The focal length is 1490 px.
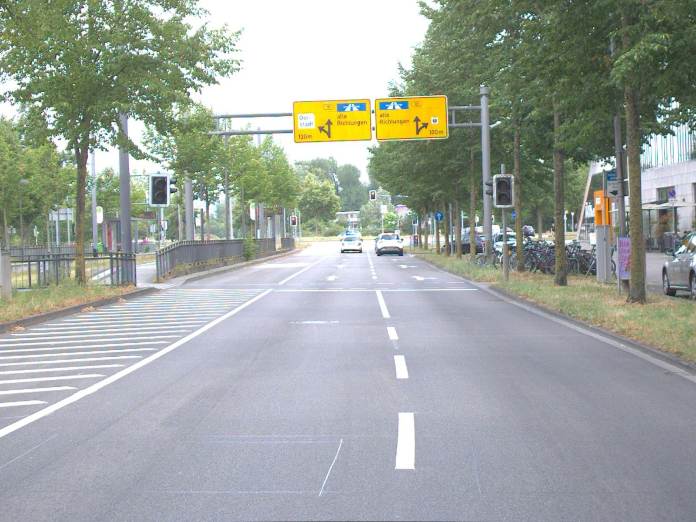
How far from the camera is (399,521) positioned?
786 cm

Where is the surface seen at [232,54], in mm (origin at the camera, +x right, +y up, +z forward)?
(-2889, 5146, 37410)

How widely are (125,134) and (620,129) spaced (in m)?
11.5

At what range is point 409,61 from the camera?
67.9 m

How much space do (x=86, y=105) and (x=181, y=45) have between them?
2.68 metres

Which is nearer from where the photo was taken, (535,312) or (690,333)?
(690,333)

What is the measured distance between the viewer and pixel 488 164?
67.0 m

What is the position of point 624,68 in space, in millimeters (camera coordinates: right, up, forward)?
(5560, 3846, 29942)

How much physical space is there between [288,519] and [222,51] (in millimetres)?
30254

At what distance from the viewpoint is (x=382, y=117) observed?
6147 centimetres

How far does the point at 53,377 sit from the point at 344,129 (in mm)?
46278

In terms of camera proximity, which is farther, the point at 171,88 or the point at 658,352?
the point at 171,88

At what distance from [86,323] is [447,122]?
37.5 metres

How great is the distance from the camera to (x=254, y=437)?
1091cm

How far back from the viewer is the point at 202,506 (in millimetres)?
8273

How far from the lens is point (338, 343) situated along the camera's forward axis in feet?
68.1

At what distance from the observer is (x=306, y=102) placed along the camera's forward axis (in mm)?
61085

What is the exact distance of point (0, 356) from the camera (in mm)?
18791

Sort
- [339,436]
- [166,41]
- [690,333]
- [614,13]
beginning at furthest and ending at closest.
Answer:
[166,41]
[614,13]
[690,333]
[339,436]

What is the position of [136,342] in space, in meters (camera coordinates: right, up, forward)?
(-3.00, -1.14, 21.18)

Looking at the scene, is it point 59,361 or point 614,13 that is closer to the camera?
point 59,361

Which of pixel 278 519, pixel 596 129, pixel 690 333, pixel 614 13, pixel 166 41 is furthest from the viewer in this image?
pixel 166 41

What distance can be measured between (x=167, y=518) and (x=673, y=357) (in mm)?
10530
